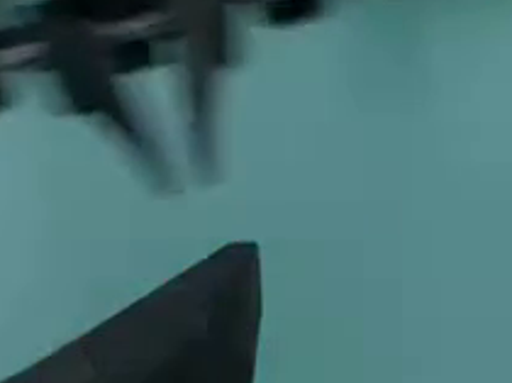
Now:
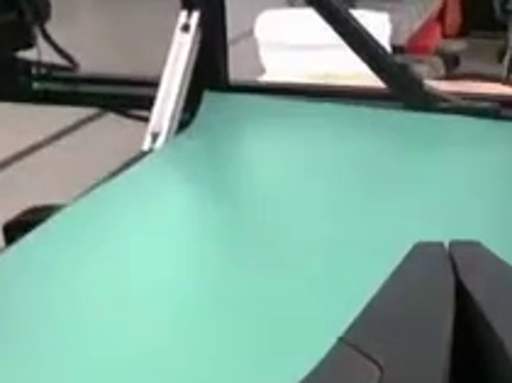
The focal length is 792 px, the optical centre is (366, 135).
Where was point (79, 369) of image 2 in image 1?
out of view
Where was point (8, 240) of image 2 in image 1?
out of view
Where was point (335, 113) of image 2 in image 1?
hidden
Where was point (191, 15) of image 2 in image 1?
out of view
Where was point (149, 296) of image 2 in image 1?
out of view
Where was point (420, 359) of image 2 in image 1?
on the gripper
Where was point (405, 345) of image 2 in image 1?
on the gripper
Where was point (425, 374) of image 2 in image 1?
on the gripper
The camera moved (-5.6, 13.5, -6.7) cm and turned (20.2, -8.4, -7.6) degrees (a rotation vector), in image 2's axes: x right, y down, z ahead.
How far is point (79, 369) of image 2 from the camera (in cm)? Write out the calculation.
Match in image 1: out of view, so can't triangulate
Depth: about 39.5 cm
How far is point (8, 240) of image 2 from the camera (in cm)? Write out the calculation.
Match in image 1: out of view, so can't triangulate
Depth: about 55.7 cm
